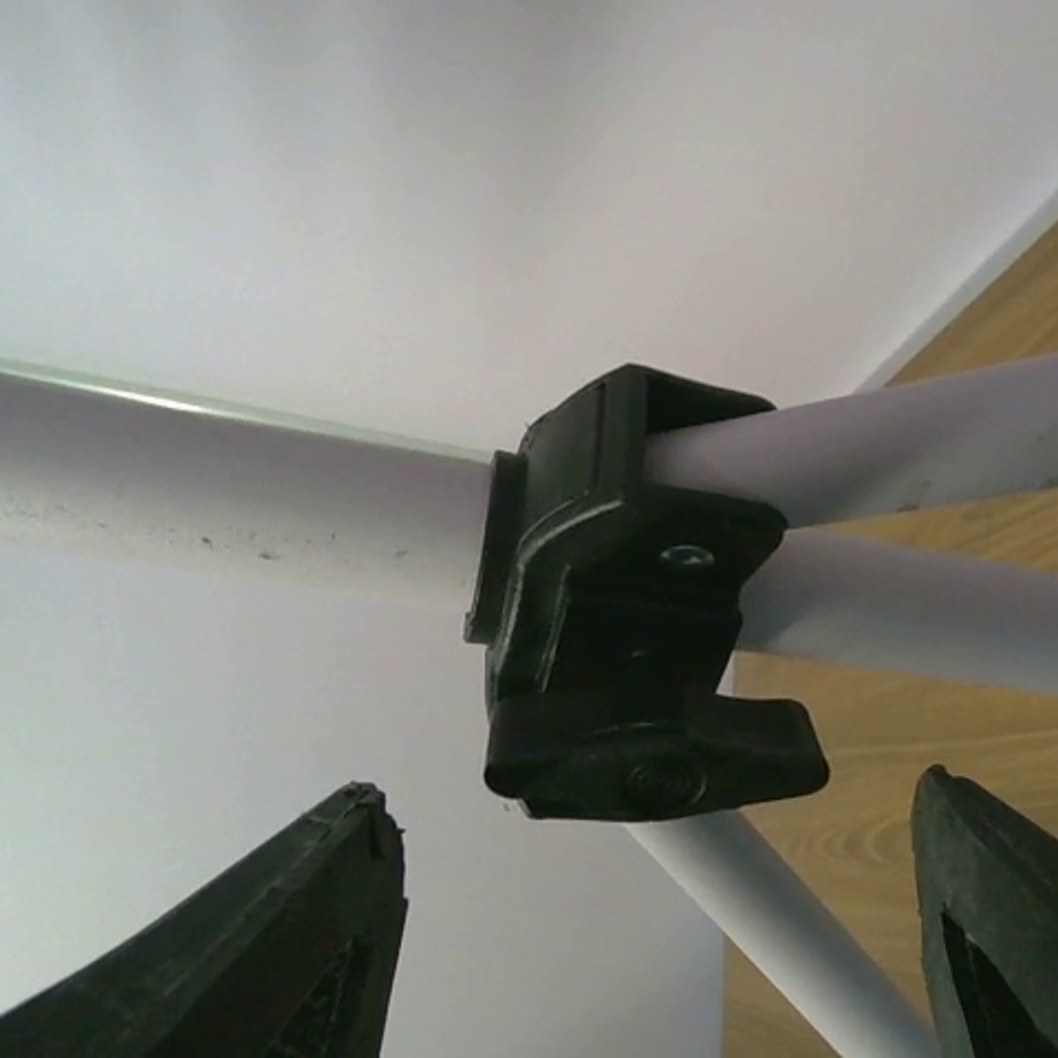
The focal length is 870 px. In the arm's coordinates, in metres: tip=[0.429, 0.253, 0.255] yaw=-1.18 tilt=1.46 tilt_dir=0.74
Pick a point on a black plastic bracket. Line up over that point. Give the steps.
Black plastic bracket: pixel (605, 611)
Spot straight below the gripper: (660, 828)
Error right in the picture: about 0.014 m, ignoring height (the point only appears left of the landing spot because of the viewpoint)
Error up in the picture: about 0.017 m
Picture right, in the arm's axes = (cos(yaw), sin(yaw)) = (cos(-1.18), sin(-1.18)) = (0.381, -0.925)
Picture up, in the arm's axes = (-sin(yaw), cos(yaw)) = (0.925, 0.381)
Move = error right * picture right + error up * picture up = 0.014 * (0.381, -0.925) + 0.017 * (0.925, 0.381) = (0.021, -0.006) m
Target = tip + move = (0.429, 0.253) + (0.021, -0.006) = (0.450, 0.247) m
Length of the move = sqrt(0.021^2 + (-0.006)^2) = 0.022 m
Already lined up (within 0.02 m)? 0.022 >= 0.02, so no
